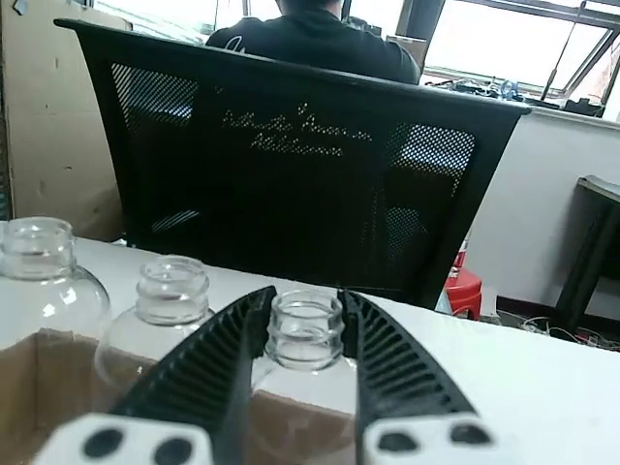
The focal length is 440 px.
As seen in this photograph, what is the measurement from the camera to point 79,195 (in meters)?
1.161

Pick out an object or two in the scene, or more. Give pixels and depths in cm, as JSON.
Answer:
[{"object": "black chair", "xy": [292, 165], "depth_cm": 45.2}]

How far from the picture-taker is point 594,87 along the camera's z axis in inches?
72.73

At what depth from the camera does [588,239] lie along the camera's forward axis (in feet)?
6.060

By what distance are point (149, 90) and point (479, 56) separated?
1.776m

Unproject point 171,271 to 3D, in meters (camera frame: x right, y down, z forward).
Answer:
(-0.043, 0.011, 0.128)

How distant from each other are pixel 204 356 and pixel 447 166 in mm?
387

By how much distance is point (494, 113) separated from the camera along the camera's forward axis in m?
0.371

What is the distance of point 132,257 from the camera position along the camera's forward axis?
1.229 ft

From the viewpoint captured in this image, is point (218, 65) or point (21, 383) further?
point (218, 65)

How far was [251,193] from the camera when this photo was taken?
48.3 cm

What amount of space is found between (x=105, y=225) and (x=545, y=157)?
5.640ft

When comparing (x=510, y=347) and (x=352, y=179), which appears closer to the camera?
(x=510, y=347)

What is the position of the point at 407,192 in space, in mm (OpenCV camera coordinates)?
(95, -43, 468)

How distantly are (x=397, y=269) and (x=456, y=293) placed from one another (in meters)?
0.786

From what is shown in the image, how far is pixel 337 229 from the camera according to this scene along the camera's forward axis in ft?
1.662

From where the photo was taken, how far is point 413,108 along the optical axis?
14.95 inches

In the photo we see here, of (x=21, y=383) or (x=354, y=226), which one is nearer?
(x=21, y=383)
